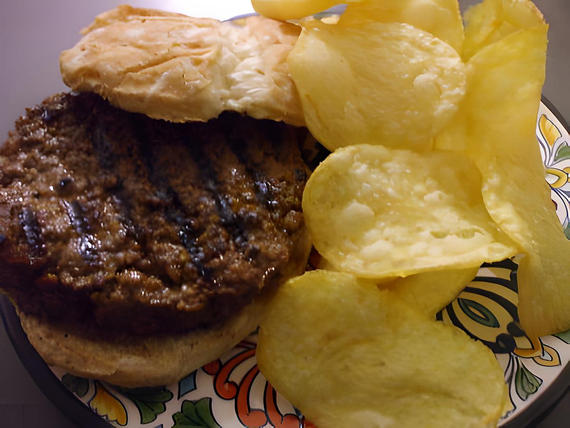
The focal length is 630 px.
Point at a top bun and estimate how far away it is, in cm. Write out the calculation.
Location: (185, 65)
Edges: (61, 55), (290, 77)
Apparent span = sqrt((290 - 61)**2 + (77 - 55)**2) = 230 px
Actual span ~ 8.4 cm
Depth = focal length * actual span / apparent span = 630 * 8.4 / 230 = 23.0 cm
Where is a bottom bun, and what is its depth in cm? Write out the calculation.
Location: (151, 350)
Edges: (48, 364), (301, 272)
Apparent span = sqrt((301 - 48)**2 + (364 - 272)**2) = 269 px
Actual span ~ 9.4 cm
Depth = focal length * actual span / apparent span = 630 * 9.4 / 269 = 22.0 cm
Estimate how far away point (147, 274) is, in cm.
21.7
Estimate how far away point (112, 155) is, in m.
0.233
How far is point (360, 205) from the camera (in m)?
0.221
